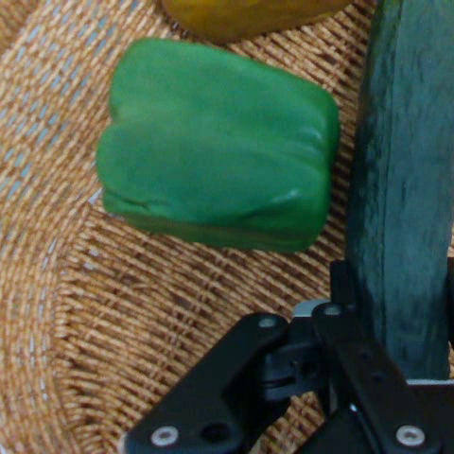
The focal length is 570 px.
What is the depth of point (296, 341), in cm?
14.5
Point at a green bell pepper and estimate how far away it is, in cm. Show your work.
Position in the image: (218, 162)
Endpoints: (109, 124), (330, 172)
Apparent size = √((330 - 109)² + (172 - 124)²) = 226 px
Real size ≈ 7.6 cm
Distance from the camera = focal length · real size / apparent size = 570 · 7.6 / 226 = 19.2 cm
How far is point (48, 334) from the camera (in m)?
0.23
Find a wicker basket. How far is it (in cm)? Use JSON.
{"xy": [123, 313], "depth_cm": 23.6}
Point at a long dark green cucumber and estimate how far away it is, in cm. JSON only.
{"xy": [406, 179], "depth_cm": 17.6}
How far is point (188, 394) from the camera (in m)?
0.12
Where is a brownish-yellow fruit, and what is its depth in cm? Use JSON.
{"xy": [241, 14], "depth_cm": 23.1}
